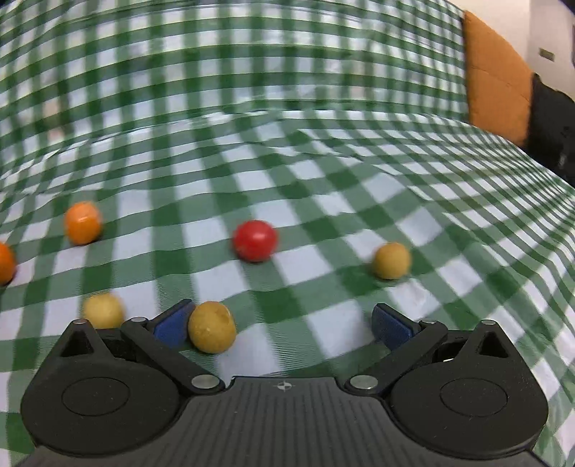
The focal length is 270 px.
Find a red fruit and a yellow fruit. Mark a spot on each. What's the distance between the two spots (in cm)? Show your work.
Red fruit: pixel (255, 240), depth ≈ 17.5 cm
Yellow fruit: pixel (212, 332), depth ≈ 11.9 cm
Offset across the image ≈ 4.6 cm
Depth offset = 17.5 − 11.9 = 5.6 cm
Total distance = √(offset across the image² + depth offset²) = √(4.6² + 5.6²) = 7.2 cm
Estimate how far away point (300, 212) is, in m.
0.227
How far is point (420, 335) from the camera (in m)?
0.077
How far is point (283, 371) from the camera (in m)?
0.122
